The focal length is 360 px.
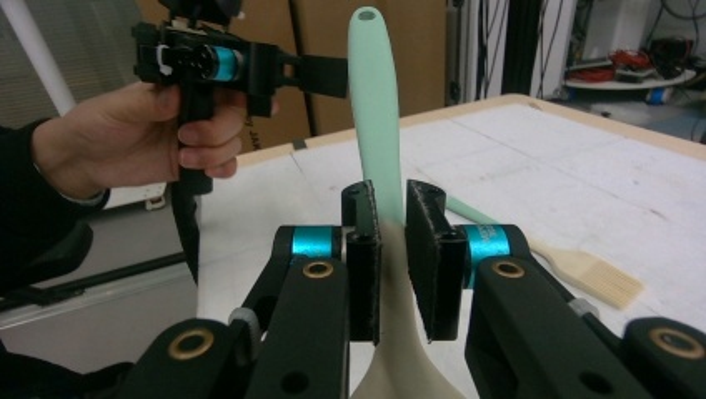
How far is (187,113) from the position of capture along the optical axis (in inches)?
10.13

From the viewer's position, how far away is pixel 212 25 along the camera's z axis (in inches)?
9.89

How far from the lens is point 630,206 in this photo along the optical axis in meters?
0.32

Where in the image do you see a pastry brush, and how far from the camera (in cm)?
[586,275], 24.6 cm

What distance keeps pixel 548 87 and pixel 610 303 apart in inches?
97.47

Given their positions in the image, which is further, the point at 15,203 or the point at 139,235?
the point at 139,235

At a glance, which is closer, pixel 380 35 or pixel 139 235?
pixel 380 35

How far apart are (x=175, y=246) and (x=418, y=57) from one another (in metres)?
1.47

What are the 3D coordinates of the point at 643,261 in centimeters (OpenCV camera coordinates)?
(20.9, 4.6, 25.9)

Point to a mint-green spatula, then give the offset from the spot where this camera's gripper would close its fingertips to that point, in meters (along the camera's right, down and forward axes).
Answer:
(377, 107), offset (-0.001, -0.038, 0.011)

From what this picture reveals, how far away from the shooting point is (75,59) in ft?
5.91

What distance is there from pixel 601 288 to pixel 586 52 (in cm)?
310.8

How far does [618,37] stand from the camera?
2.48 meters

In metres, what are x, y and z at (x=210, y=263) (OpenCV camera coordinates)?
(-0.124, 0.057, 0.314)

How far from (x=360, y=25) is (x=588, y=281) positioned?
22.2 cm

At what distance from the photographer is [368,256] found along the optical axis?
73 millimetres

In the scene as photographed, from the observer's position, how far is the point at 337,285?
0.06 metres

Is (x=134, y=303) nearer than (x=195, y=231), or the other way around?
(x=195, y=231)

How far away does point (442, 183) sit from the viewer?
1.281 feet
